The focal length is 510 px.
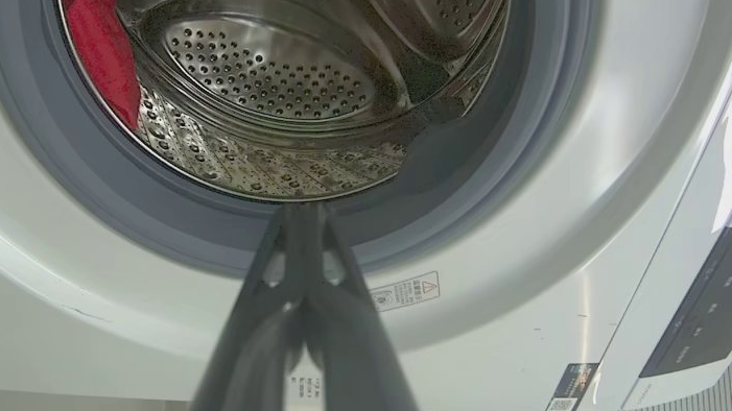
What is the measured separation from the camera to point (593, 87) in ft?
0.975

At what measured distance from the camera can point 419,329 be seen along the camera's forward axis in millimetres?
393

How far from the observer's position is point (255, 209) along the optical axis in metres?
0.419

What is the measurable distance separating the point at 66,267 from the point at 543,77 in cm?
34.5

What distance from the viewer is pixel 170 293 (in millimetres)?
369

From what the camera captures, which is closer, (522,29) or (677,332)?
(522,29)

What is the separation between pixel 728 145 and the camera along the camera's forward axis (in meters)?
0.306

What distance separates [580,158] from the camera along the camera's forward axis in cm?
32.0

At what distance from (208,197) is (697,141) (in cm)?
32.8

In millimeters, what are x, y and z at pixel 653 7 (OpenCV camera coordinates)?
(147, -102, 274)

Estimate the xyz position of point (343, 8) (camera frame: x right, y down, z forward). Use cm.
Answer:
(-3.0, -25.1, 64.7)

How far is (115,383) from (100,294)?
0.089 meters

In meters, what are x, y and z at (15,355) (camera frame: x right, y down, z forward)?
(-0.283, 0.122, 0.387)

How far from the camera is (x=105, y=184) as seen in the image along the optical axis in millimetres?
327

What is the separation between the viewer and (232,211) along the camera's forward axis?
40.8 cm

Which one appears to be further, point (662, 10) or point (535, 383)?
point (535, 383)

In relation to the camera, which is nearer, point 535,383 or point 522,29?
point 522,29

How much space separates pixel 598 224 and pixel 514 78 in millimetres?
108

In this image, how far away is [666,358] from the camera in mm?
410

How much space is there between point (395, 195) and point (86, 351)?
0.883 ft

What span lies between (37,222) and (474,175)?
302mm
